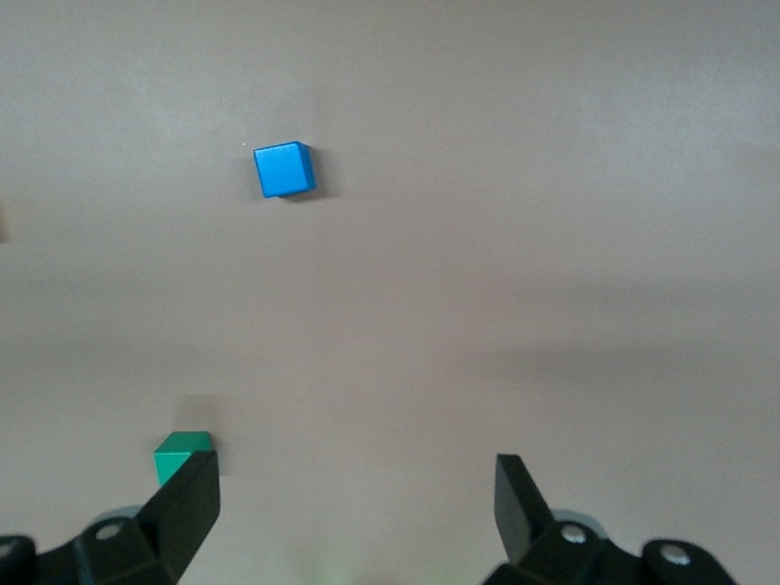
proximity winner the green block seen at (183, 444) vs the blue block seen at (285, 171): The blue block.
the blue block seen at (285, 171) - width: 2.1 inches.
